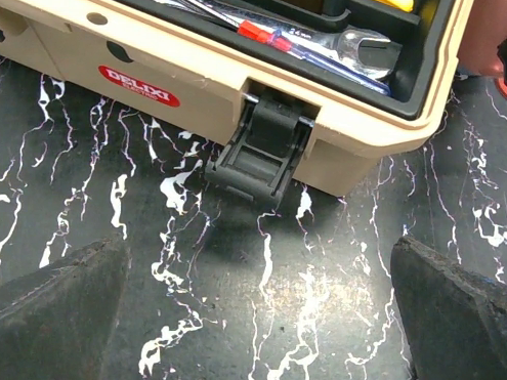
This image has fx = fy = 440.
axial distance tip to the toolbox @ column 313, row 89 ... 14.1 cm
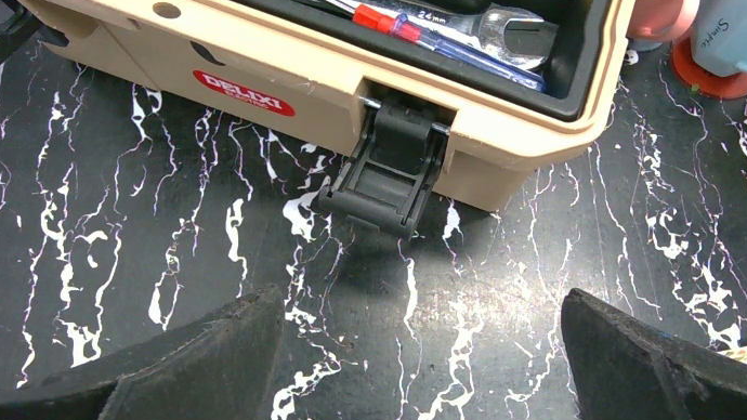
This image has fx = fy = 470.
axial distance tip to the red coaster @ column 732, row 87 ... 31.3 cm
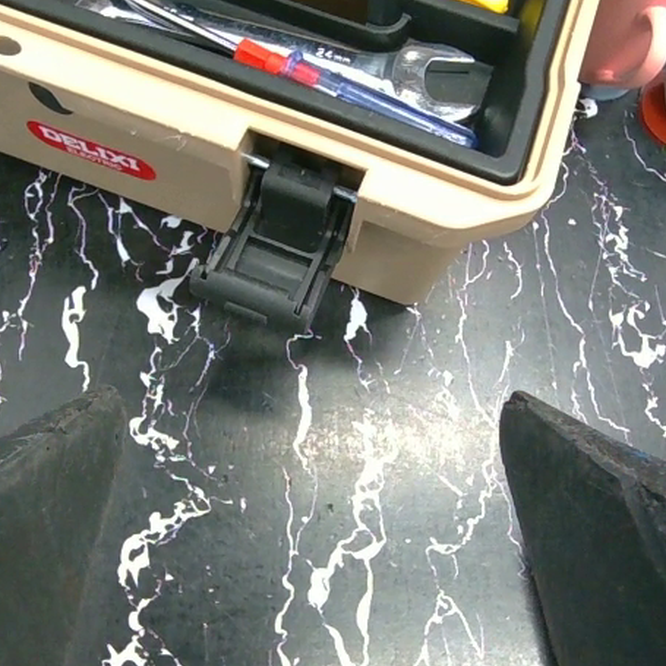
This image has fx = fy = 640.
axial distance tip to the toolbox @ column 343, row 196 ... 12.6 cm
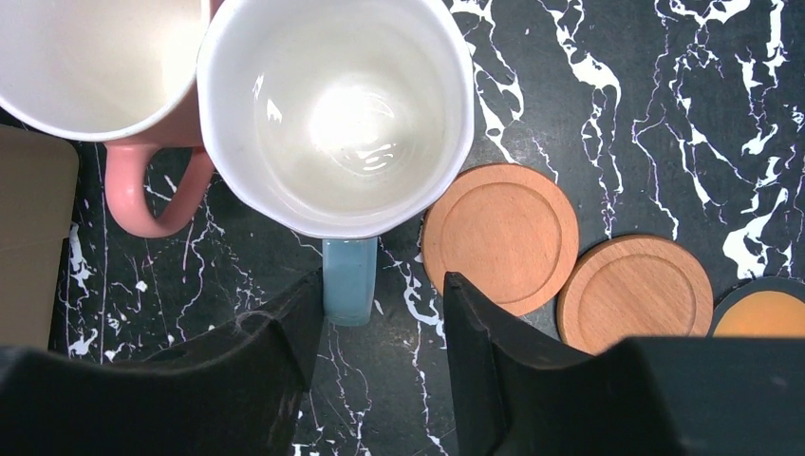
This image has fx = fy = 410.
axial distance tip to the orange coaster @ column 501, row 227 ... 6.9 cm
